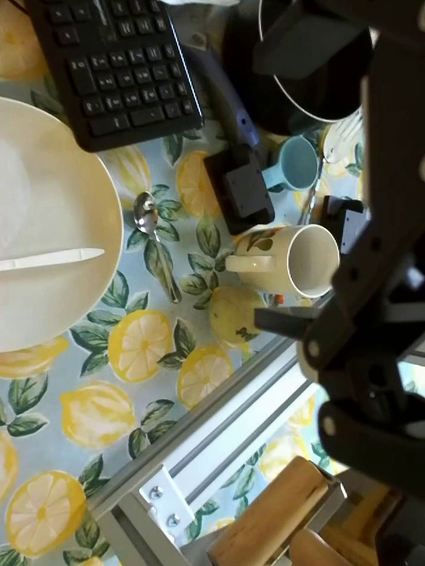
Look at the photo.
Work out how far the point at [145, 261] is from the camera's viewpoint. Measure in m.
0.474

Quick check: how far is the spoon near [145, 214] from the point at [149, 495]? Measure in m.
0.285

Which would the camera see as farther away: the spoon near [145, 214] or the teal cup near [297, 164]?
teal cup

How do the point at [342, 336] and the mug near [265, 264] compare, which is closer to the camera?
point at [342, 336]

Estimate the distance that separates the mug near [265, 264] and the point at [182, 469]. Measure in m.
0.236

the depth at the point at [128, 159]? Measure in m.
0.457

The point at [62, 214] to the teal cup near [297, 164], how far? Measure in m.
0.307

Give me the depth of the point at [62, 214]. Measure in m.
0.416

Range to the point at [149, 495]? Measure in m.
0.440

